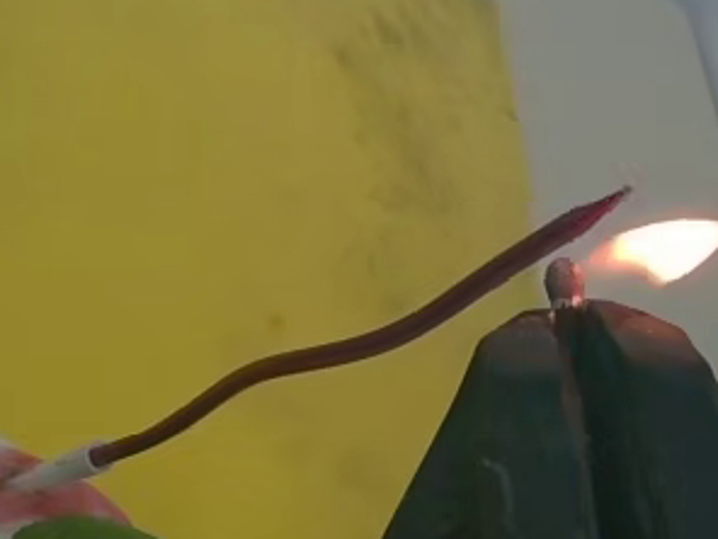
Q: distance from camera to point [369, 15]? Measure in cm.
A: around 42.9 cm
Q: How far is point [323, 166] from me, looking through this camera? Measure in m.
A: around 0.364 m
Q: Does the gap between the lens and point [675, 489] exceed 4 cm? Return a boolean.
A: true
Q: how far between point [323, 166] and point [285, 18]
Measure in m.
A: around 0.070 m
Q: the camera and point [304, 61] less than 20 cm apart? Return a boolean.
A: false
